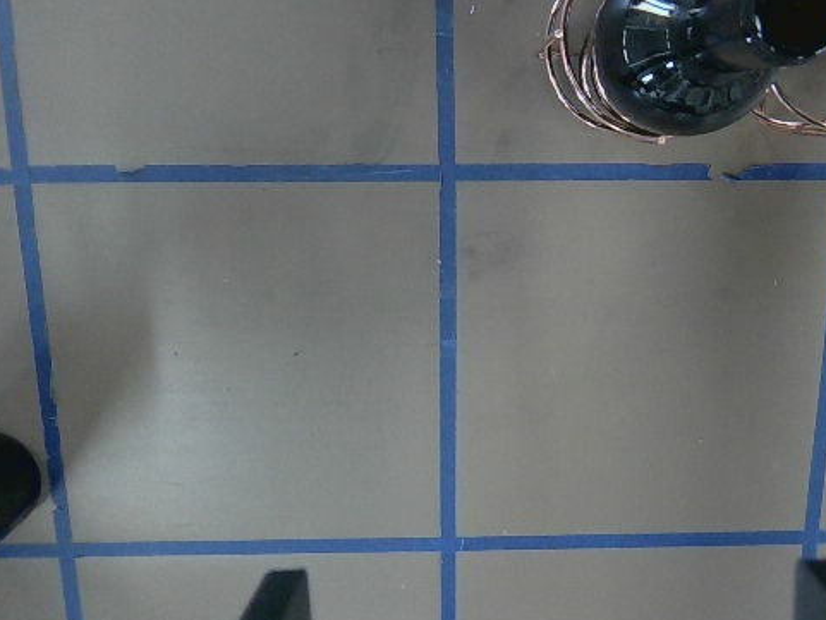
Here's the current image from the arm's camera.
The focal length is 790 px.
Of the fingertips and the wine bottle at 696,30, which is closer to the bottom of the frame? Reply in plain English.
The fingertips are nearer the bottom of the frame than the wine bottle at 696,30.
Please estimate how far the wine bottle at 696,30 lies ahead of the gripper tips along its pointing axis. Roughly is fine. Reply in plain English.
Along where the gripper points, the separation between its tips and the wine bottle at 696,30 is 11cm.
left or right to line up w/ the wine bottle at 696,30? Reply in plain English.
Compared with the jaws, the wine bottle at 696,30 is off to the right.
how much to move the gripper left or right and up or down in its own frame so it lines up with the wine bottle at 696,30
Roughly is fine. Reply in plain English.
The in-plane displacement from the gripper axis to the wine bottle at 696,30 amounts to 6cm to the right and 13cm up.
